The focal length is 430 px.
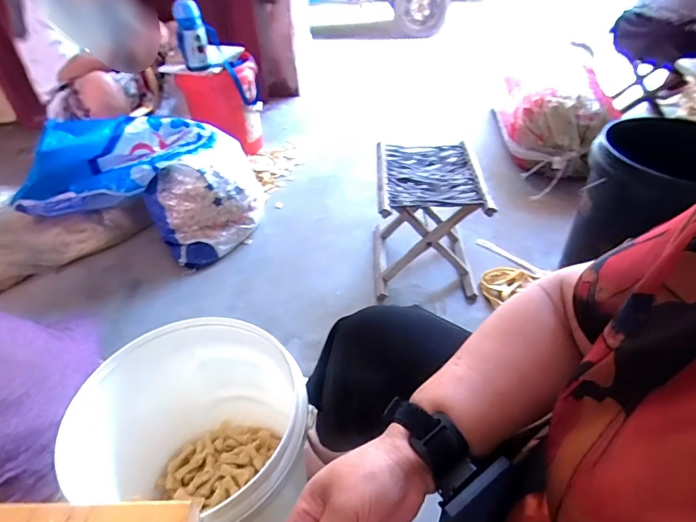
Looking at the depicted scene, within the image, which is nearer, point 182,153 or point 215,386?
point 215,386

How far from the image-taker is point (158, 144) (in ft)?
4.209

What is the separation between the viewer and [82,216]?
1.318 m

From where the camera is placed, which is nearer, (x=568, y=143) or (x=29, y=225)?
(x=29, y=225)

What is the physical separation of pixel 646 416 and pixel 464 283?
97.0 centimetres

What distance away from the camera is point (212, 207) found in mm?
1242

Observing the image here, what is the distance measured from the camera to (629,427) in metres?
0.225

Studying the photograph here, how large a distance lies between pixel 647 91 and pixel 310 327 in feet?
7.063

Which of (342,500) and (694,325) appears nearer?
(694,325)

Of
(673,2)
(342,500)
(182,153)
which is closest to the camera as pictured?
(342,500)

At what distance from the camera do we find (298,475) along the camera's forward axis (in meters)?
0.752

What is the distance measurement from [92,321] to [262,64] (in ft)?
4.997

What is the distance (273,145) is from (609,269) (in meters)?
1.636

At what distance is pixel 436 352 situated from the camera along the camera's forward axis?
1.636 feet

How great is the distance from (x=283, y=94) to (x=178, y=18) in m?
0.884

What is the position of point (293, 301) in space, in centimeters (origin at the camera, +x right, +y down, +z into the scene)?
(-15.6, 11.7, 122.8)

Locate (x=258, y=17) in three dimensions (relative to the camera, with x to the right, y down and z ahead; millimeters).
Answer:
(-406, -1100, 1927)

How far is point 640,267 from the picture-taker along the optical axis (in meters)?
0.291

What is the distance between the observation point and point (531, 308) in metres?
0.376

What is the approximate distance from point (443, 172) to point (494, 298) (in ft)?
1.177

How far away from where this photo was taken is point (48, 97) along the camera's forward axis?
1.586 m

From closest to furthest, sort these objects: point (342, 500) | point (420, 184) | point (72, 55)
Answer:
point (342, 500) → point (420, 184) → point (72, 55)

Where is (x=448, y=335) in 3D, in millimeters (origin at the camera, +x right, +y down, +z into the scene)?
(118, 88, 501)
